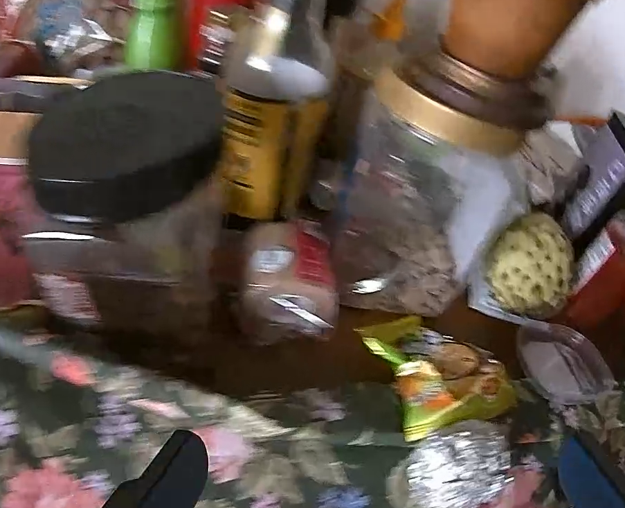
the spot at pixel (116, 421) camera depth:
19 centimetres
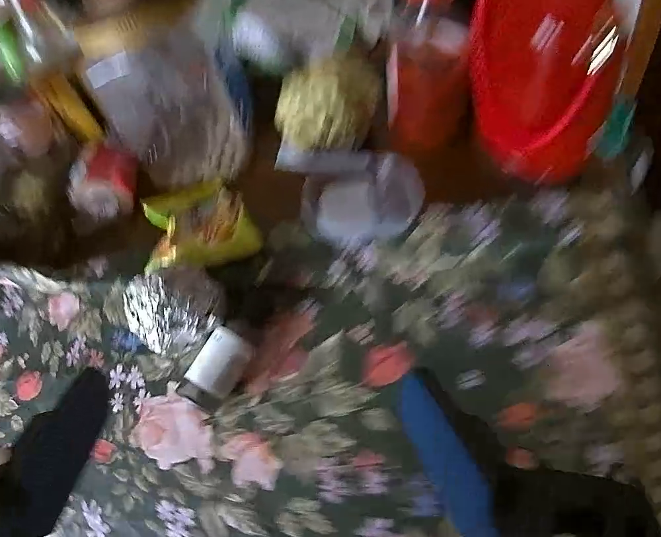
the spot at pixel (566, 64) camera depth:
18 centimetres
